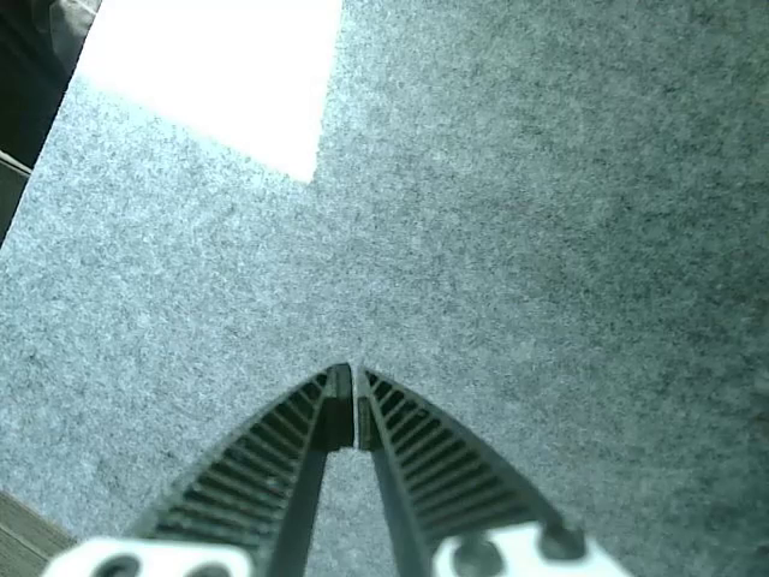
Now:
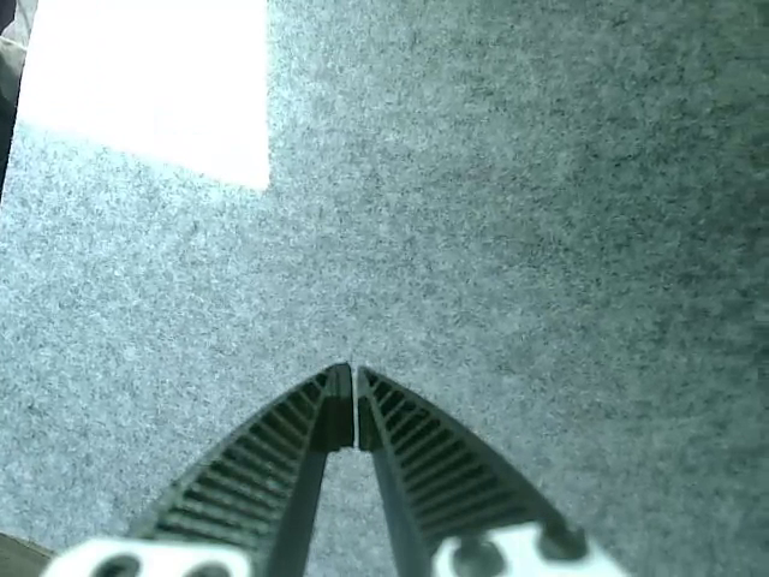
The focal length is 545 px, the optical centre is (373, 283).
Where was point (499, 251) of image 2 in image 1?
[523, 282]
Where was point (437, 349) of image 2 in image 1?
[448, 365]
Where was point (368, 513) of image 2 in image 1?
[352, 515]
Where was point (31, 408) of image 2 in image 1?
[33, 358]
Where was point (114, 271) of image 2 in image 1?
[143, 237]
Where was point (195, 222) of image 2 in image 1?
[232, 204]
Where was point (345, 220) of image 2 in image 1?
[380, 227]
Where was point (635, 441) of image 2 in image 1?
[623, 484]
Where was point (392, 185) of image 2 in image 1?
[431, 202]
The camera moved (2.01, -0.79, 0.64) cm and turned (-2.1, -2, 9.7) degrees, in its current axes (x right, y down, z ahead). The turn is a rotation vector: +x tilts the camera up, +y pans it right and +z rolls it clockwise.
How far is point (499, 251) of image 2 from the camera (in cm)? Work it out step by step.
In image 1: (523, 282)
Lens distortion: small
Corrected for the turn = (523, 282) rotated by (2.1, 2, -9.7) degrees = (540, 235)
Shift in x = 540 - 499 = 41 px
Pixels from centre = 540 - 373 = 167 px
Depth = (focal length * move right - pixels from centre * move ahead) / shift = (545 * 2.01 - 167 * 0.64) / 41 = (1095.45 - 106.88) / 41 = 988.57 / 41 = 24.1 cm
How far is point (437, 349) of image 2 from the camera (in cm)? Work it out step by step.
In image 1: (448, 365)
Lens distortion: small
Corrected for the turn = (448, 365) rotated by (2.1, 2, -9.7) degrees = (478, 330)
Shift in x = 478 - 437 = 41 px
Pixels from centre = 478 - 373 = 105 px
Depth = (focal length * move right - pixels from centre * move ahead) / shift = (545 * 2.01 - 105 * 0.64) / 41 = (1095.45 - 67.2) / 41 = 1028.25 / 41 = 25.1 cm
